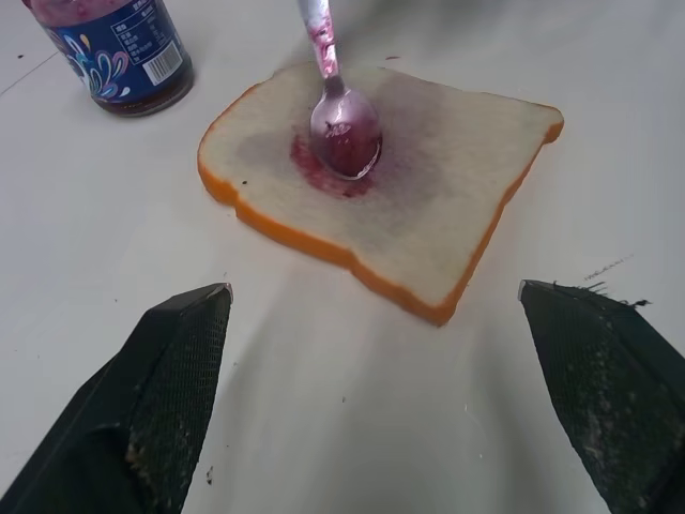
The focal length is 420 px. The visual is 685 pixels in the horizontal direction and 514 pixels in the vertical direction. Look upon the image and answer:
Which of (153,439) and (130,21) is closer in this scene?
(153,439)

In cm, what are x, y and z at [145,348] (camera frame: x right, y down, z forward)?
(-3.1, 1.4, 6.8)

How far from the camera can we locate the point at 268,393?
139 mm

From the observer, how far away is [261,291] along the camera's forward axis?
16.0 cm

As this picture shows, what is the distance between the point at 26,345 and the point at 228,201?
0.312 ft

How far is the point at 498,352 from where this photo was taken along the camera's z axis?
13.6 cm

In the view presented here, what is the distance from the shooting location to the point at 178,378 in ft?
0.24

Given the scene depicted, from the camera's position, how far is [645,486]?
0.199ft

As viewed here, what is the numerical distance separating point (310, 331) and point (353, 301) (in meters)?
0.02

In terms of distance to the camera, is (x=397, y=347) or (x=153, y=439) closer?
(x=153, y=439)

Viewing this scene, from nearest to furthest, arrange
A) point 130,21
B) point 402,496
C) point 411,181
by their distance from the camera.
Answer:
1. point 402,496
2. point 411,181
3. point 130,21

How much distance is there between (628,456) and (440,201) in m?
0.11

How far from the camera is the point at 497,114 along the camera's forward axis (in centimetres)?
17.8

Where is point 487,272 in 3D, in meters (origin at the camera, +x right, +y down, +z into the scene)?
(0.052, 0.005, 0.152)

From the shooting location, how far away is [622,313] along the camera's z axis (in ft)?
0.23

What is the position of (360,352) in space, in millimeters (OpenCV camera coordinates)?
(6, 31, 142)

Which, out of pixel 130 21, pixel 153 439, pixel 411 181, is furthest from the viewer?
pixel 130 21

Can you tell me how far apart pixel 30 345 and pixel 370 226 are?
13.8 centimetres

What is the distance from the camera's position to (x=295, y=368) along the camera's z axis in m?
0.14

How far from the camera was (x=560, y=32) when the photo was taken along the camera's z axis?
0.22 m

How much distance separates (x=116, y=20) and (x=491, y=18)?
0.19 meters

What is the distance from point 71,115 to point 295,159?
15.8 cm
